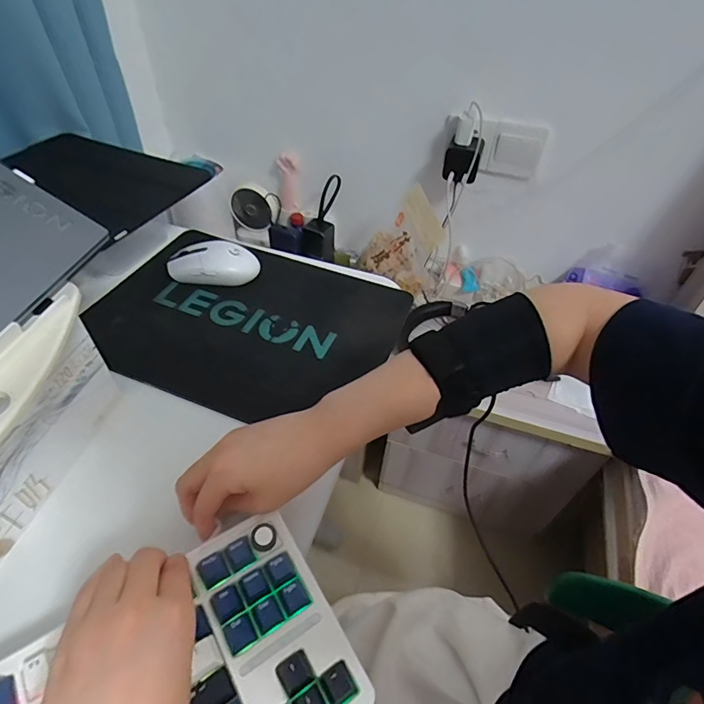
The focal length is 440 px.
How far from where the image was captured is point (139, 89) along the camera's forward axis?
943 millimetres

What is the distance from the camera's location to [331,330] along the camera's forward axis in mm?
517

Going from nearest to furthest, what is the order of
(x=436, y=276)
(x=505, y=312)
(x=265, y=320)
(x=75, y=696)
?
(x=75, y=696) → (x=505, y=312) → (x=265, y=320) → (x=436, y=276)

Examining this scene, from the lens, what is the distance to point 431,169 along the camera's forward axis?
2.831 feet

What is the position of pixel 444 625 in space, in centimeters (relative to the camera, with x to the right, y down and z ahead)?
(10.3, 30.8, 49.4)

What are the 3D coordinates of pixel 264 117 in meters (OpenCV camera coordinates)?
(-0.182, -0.486, 0.912)

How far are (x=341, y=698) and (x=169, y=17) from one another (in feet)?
3.448

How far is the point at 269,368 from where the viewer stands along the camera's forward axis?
47.5 centimetres

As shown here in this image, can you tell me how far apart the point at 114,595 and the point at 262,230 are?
0.935m

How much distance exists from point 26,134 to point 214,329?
1.370 feet

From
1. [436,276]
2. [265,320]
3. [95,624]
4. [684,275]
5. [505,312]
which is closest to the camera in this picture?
[95,624]

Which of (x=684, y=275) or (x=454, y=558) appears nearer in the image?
(x=684, y=275)

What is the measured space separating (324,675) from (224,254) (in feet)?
1.451

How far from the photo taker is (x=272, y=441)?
1.031ft

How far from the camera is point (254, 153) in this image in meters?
0.995

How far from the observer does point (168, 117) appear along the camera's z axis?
979mm

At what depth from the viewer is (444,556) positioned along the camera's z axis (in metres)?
1.146

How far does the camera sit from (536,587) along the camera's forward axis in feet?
3.799

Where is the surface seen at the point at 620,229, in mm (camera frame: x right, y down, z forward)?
(636, -289, 1042)

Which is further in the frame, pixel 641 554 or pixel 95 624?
pixel 641 554

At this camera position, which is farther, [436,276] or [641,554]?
[436,276]

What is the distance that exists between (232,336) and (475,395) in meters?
0.288

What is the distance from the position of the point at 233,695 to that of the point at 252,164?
100.5 centimetres
